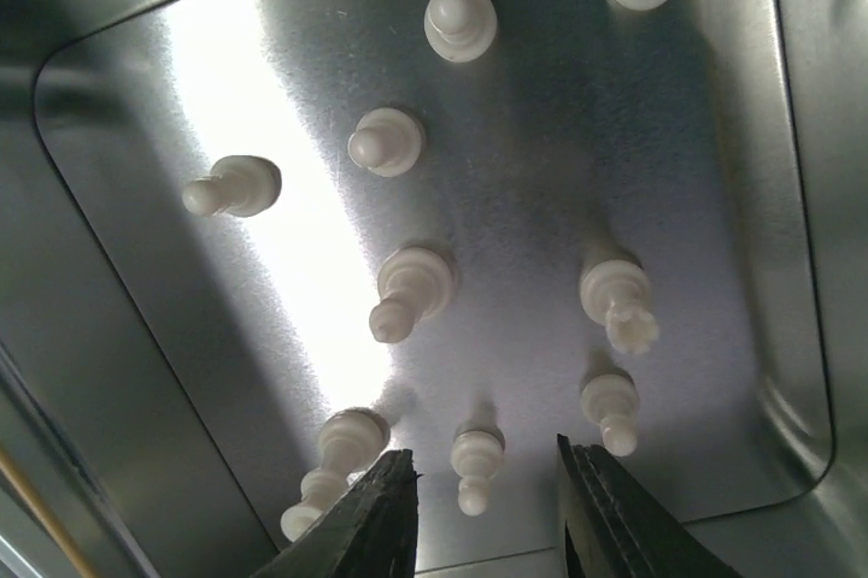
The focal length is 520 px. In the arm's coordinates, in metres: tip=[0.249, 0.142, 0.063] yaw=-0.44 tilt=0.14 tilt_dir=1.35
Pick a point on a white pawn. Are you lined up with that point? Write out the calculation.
White pawn: pixel (475, 458)
Where the gripper would land: (505, 355)
Offset right in the picture ≈ -0.008 m
Offset up in the picture ≈ -0.029 m
Picture right, in the arm's axes = (cos(yaw), sin(yaw)) = (cos(-0.44), sin(-0.44)) = (0.905, -0.426)
Picture up, in the arm's axes = (-sin(yaw), cos(yaw)) = (0.426, 0.905)
Move = offset right × picture right + offset up × picture up = -0.008 × (0.905, -0.426) + (-0.029) × (0.426, 0.905) = (-0.020, -0.023) m
Goal = tip + move = (0.249, 0.142) + (-0.020, -0.023) = (0.229, 0.119) m
Distance to move = √((-0.020)² + (-0.023)²) = 0.030 m
Lined up (within 0.02 m)? 0.030 ≥ 0.02, so no
